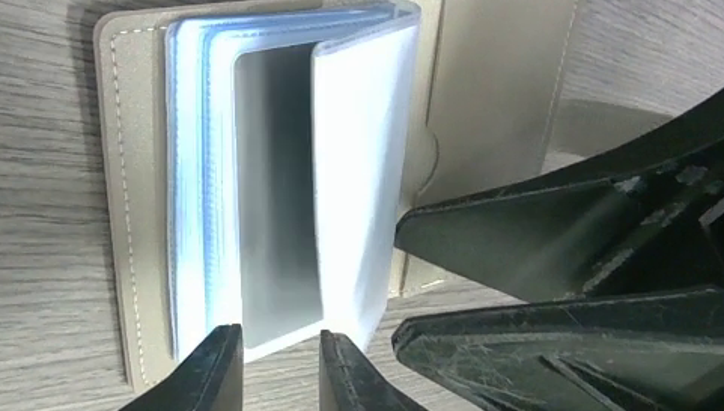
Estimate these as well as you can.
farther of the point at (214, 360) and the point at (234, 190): The point at (234, 190)
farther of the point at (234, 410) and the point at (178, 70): The point at (178, 70)
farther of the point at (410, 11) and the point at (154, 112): The point at (410, 11)
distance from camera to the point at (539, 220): 7.9 inches
